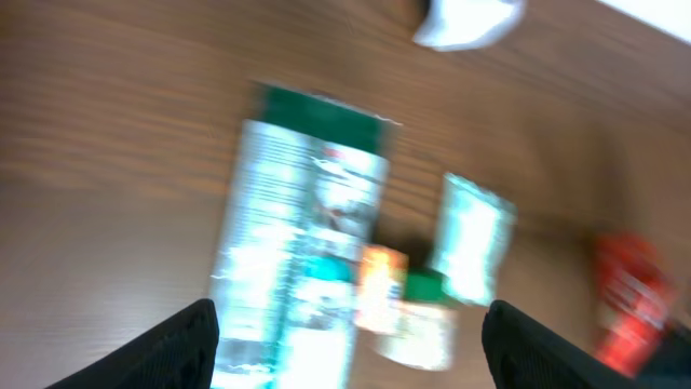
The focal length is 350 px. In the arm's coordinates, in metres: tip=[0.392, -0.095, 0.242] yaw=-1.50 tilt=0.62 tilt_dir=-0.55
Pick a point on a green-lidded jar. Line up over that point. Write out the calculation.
Green-lidded jar: pixel (418, 346)
Going straight down, the gripper lands at: (243, 241)
Error right in the picture ≈ 0.149 m
Error up in the picture ≈ -0.096 m
Picture right, in the arm's axes = (cos(yaw), sin(yaw)) = (cos(-1.50), sin(-1.50)) = (0.071, -0.997)
Picture up, in the arm's axes = (-sin(yaw), cos(yaw)) = (0.997, 0.071)
Move = error right × picture right + error up × picture up = 0.149 × (0.071, -0.997) + (-0.096) × (0.997, 0.071) = (-0.085, -0.155) m
Goal = tip + move = (0.392, -0.095) + (-0.085, -0.155) = (0.307, -0.250) m
Length of the move = √((-0.085)² + (-0.155)²) = 0.177 m
Lined up to begin with (within 0.02 m)? 0.177 ≥ 0.02, so no
